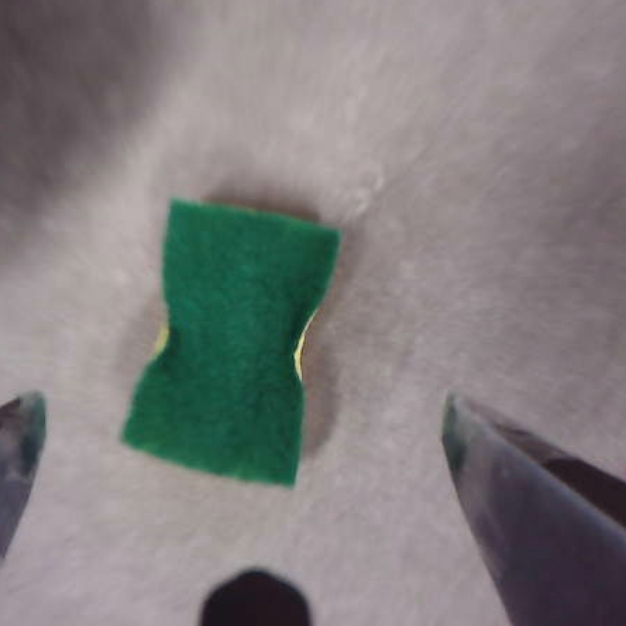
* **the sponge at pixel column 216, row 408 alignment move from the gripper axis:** 0.4 inches left; 2.2 inches down
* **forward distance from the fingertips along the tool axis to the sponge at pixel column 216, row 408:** 3.5 inches
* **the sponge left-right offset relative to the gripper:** 0.4 inches left
